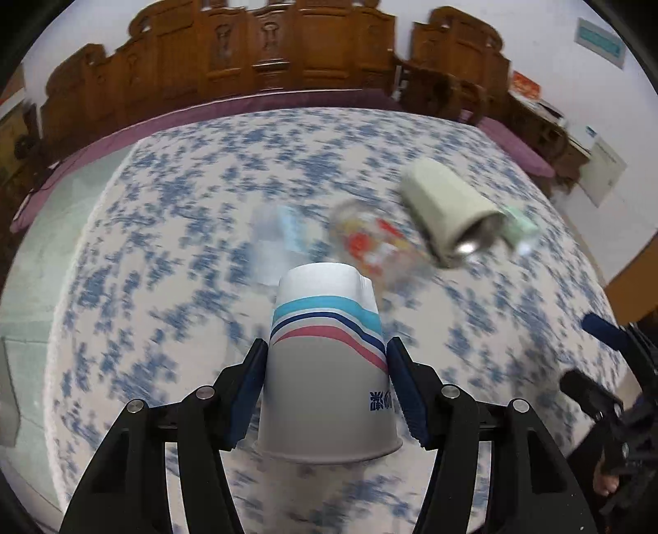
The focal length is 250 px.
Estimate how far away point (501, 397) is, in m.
0.199
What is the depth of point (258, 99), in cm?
83.6
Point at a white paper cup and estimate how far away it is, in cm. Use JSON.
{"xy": [325, 370], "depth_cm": 9.0}
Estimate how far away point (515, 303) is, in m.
0.261
